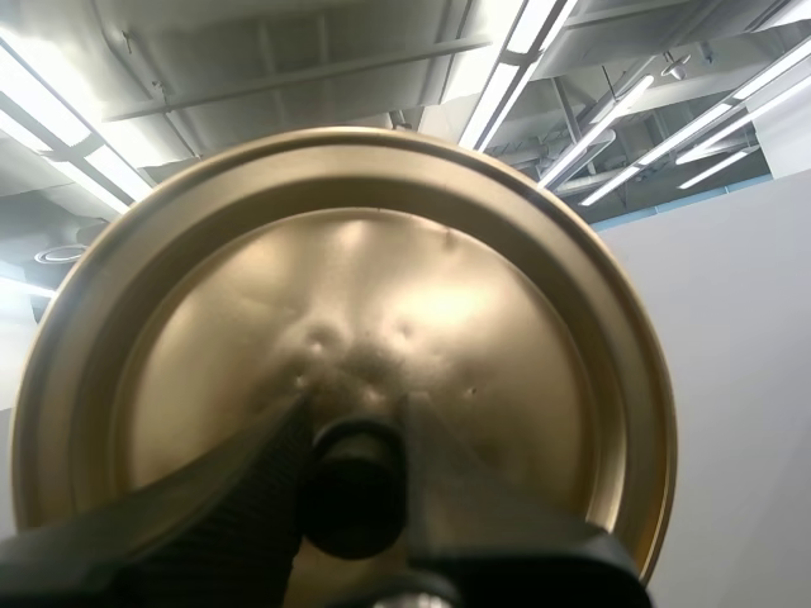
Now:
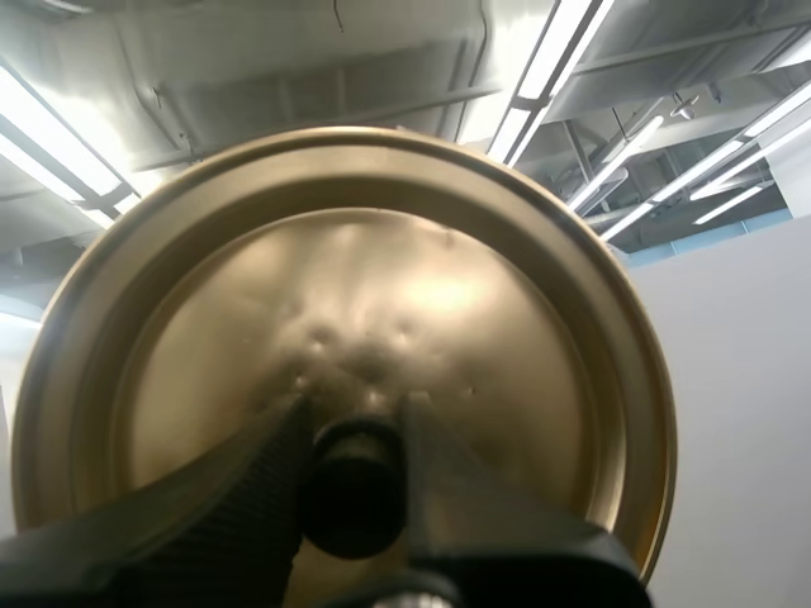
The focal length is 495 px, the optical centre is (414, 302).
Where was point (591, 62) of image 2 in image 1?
[582, 16]
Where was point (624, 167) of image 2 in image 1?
[611, 129]
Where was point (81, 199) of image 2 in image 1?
[49, 149]
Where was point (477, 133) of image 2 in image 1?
[464, 88]
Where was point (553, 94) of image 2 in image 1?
[542, 49]
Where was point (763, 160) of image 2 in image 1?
[750, 124]
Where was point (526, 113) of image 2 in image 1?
[515, 68]
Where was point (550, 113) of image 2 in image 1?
[539, 69]
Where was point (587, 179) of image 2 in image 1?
[574, 140]
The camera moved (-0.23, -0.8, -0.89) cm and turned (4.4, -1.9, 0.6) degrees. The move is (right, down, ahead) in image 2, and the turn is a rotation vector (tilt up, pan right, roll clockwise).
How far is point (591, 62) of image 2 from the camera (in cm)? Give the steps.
Match in image 1: (582, 16)
Lens distortion: small
With the camera's turn undone = (582, 16) rotated by (-4.4, 1.9, -0.6) degrees = (591, 60)
Disparity in y = 60 - 62 = -2 px, too small to triangulate
Depth ≈ 220.1 cm
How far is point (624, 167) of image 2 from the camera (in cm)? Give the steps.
Match in image 1: (611, 129)
Lens distortion: small
With the camera's turn undone = (611, 129) rotated by (-4.4, 1.9, -0.6) degrees = (624, 166)
Disparity in y = 166 - 167 = -1 px, too small to triangulate
Depth ≈ 443.3 cm
